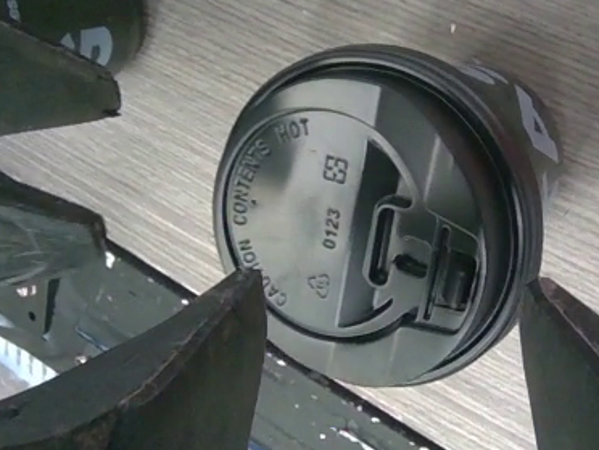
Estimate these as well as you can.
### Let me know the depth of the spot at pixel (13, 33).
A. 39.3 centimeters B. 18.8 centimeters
B

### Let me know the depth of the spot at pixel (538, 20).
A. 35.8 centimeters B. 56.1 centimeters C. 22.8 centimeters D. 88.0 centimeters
C

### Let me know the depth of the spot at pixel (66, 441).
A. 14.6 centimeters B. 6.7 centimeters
B

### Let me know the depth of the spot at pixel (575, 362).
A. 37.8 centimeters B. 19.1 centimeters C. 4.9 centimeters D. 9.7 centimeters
D

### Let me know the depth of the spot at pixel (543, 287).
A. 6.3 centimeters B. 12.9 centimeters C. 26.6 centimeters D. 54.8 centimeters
B

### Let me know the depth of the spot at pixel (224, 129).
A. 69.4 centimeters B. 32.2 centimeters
B

